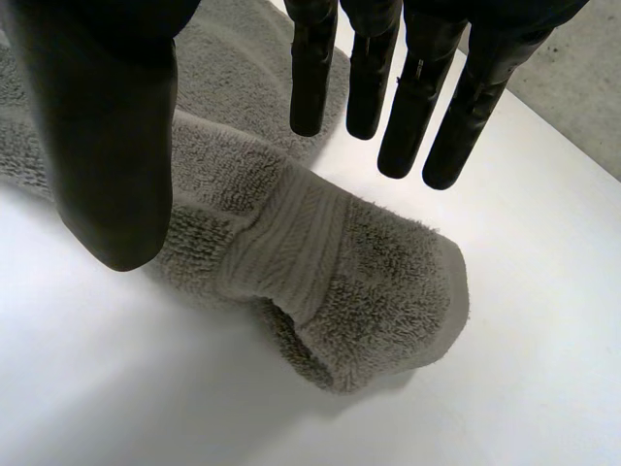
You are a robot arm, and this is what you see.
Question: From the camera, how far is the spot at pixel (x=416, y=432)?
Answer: 187 millimeters

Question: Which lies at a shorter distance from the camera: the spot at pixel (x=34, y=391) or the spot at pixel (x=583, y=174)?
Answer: the spot at pixel (x=34, y=391)

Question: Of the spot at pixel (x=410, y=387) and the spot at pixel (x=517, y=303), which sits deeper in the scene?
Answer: the spot at pixel (x=517, y=303)

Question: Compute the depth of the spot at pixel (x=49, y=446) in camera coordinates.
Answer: 131 millimeters

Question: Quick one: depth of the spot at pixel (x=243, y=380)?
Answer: 168 millimeters

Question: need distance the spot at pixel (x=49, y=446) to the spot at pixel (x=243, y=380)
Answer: 71 millimeters

